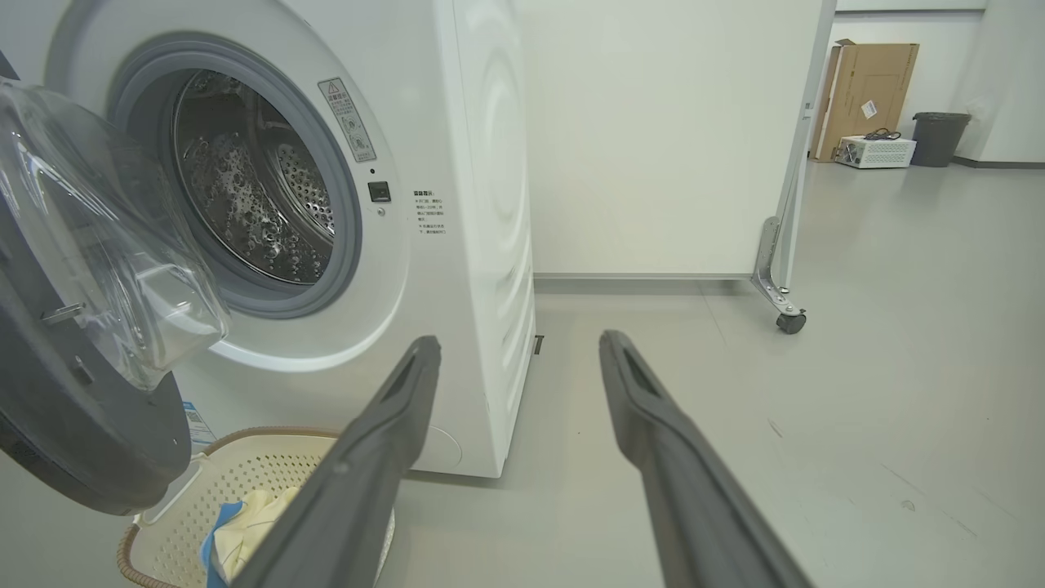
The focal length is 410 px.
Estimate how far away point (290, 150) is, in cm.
69.9
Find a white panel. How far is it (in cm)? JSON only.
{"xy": [653, 139], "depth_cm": 95.4}
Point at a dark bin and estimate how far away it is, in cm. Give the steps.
Position in the image: (938, 135)
Opposite edges: (912, 138), (959, 140)
Span in the image = √((959 − 912)² + (140 − 138)²) = 47 px
Actual span ≈ 25.5 cm
Distance from the camera = focal length × actual span / span in the image = 410 × 25.5 / 47 = 222.4 cm
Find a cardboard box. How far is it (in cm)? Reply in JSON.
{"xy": [865, 82], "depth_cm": 228.3}
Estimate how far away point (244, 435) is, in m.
0.58
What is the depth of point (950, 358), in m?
0.82
